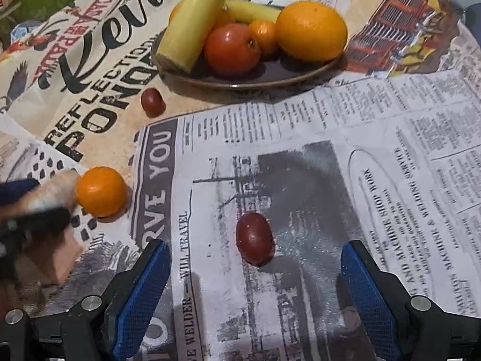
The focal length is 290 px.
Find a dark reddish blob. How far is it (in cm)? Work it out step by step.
Pixel: (256, 244)
Endpoints: (248, 212), (260, 265)
Span in the image = √((260 - 248)² + (265 - 212)²) = 54 px
Actual span ≈ 3.0 cm
Distance from the camera = focal length × actual span / span in the image = 290 × 3.0 / 54 = 16.1 cm
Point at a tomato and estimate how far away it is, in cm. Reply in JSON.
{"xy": [232, 50], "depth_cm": 21.6}
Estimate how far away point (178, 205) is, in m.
0.18
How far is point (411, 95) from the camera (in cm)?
22.0
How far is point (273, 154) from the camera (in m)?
0.20
